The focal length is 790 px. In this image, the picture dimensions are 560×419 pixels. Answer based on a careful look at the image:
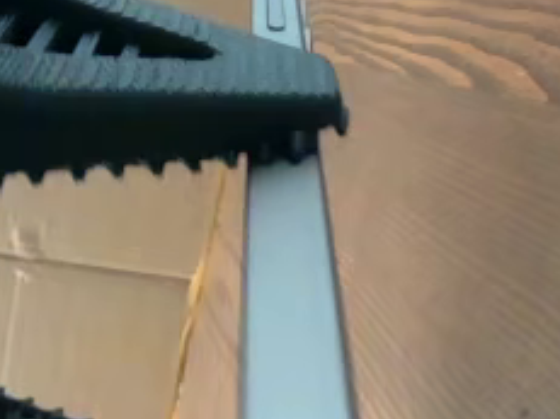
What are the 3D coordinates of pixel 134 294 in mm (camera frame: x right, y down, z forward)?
(-153, 91, 844)

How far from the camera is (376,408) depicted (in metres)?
0.393

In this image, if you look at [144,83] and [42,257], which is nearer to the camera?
[144,83]

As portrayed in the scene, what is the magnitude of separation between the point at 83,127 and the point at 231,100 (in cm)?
1.4

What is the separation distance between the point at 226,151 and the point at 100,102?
0.014 metres

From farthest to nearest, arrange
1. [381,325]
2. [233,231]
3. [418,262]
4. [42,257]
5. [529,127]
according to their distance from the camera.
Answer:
[42,257] → [233,231] → [381,325] → [418,262] → [529,127]

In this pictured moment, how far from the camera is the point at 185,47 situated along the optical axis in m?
0.088

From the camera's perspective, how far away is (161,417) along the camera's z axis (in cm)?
89.0

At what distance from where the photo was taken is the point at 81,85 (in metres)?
0.072

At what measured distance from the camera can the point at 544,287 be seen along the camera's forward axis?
0.922 ft

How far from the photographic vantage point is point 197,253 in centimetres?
85.1

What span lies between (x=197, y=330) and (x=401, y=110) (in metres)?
0.452

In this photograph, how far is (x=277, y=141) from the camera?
0.270 ft

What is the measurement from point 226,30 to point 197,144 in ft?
0.067

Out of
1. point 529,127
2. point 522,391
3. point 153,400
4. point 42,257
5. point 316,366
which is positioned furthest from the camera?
point 153,400

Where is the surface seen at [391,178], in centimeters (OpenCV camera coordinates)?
(6.1, -1.7, 42.8)

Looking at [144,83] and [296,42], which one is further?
[296,42]

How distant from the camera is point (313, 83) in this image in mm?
84

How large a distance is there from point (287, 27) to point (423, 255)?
28.4cm

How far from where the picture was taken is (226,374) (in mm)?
680

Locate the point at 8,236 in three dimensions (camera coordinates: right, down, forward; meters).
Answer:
(-0.269, 0.027, 0.800)

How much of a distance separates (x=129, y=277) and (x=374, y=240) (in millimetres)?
458

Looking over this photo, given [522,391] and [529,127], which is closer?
[522,391]
